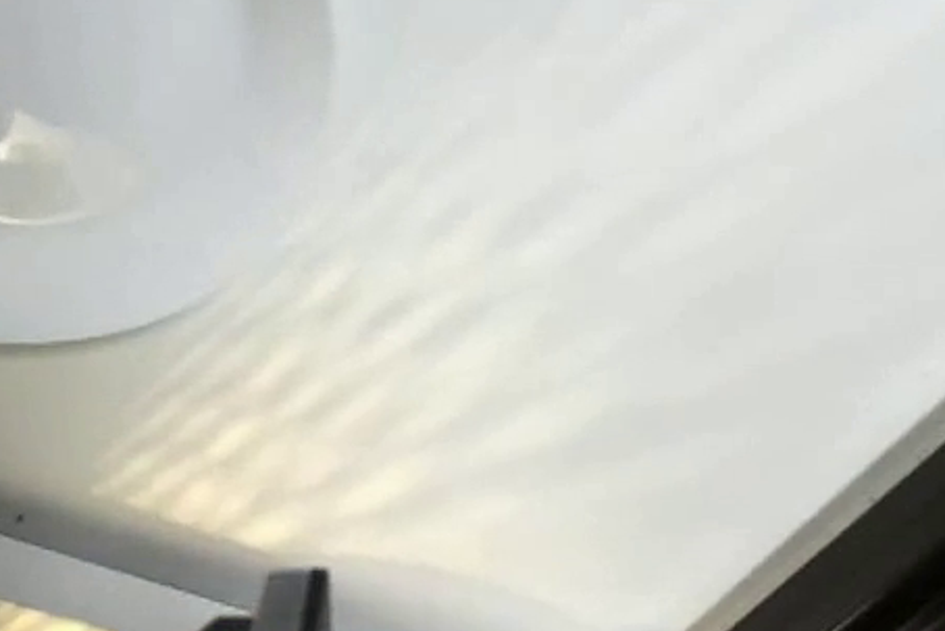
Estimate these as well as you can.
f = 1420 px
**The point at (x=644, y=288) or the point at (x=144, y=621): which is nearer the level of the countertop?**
the point at (x=644, y=288)

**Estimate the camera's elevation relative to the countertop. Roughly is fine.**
36 cm

